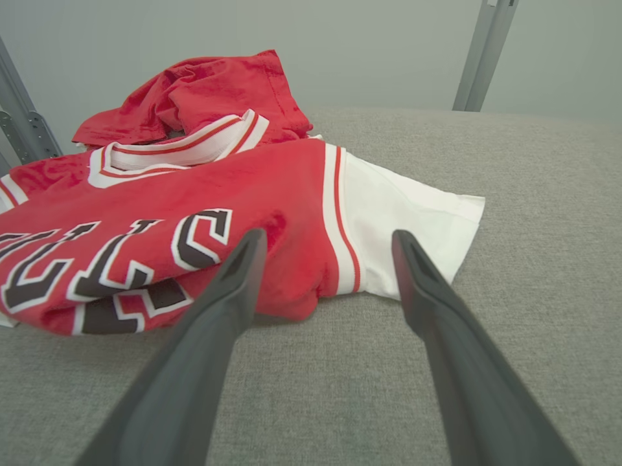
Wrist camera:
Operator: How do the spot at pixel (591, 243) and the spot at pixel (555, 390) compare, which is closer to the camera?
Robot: spot at pixel (555, 390)
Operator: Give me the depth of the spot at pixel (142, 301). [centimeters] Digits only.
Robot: 14.1
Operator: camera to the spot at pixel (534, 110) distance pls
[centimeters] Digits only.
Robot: 70.8
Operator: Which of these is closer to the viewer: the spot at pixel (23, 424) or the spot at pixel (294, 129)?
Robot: spot at pixel (23, 424)
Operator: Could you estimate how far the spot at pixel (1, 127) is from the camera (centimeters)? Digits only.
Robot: 65.0
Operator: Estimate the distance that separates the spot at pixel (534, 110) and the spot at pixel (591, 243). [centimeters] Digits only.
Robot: 66.0
